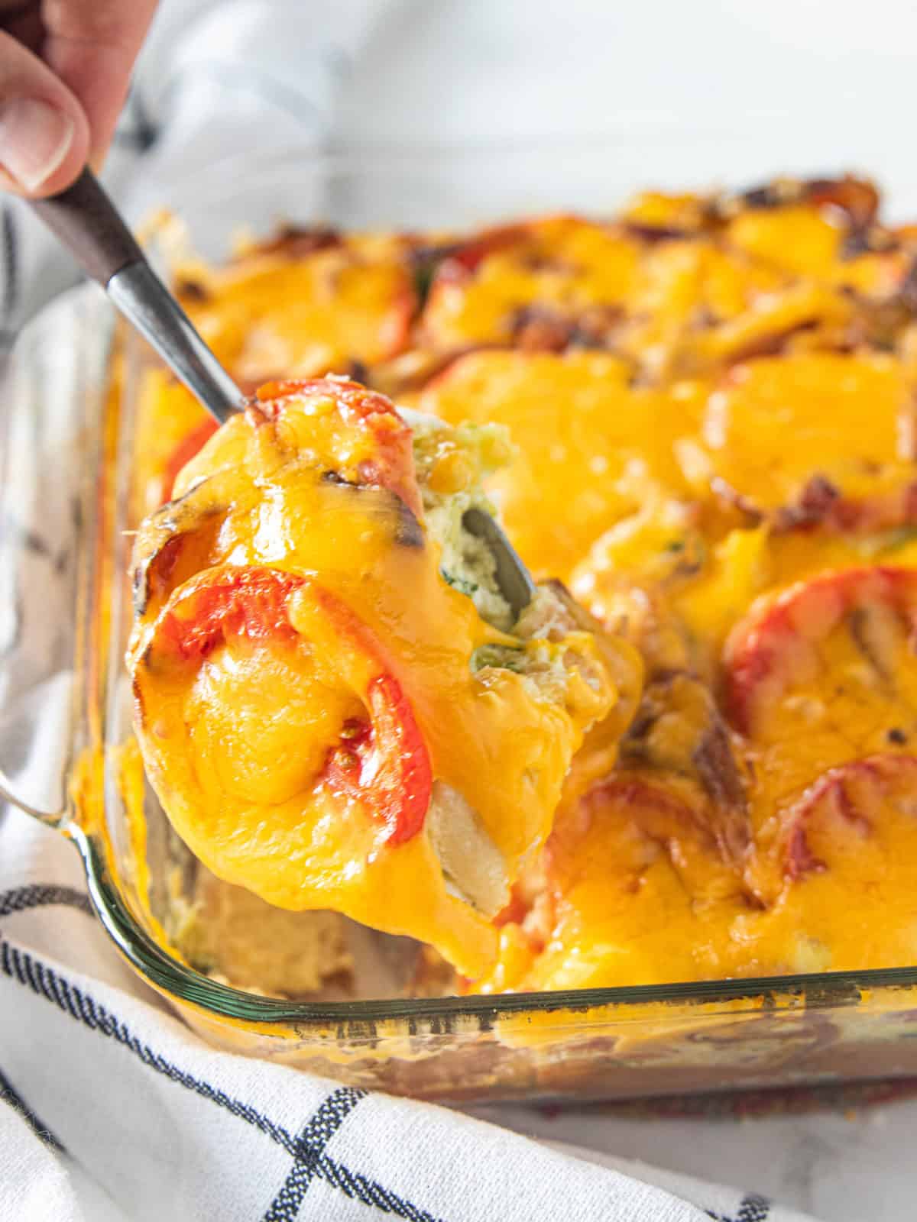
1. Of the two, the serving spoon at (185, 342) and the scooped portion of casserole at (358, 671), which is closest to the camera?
The serving spoon at (185, 342) and the scooped portion of casserole at (358, 671) differ in depth, and the closer of them is the scooped portion of casserole.
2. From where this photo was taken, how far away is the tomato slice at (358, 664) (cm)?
The depth of the tomato slice at (358, 664) is 38.3 cm.
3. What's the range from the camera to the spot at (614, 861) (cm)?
The picture puts the spot at (614, 861) at a depth of 44.3 cm.
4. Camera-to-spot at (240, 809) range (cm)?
The spot at (240, 809) lies at roughly 39.7 cm from the camera.
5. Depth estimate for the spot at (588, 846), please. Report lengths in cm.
The camera's distance to the spot at (588, 846) comes out to 44.5 cm.
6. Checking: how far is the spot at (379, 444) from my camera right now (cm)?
Measured from the camera, the spot at (379, 444) is 40.8 cm away.
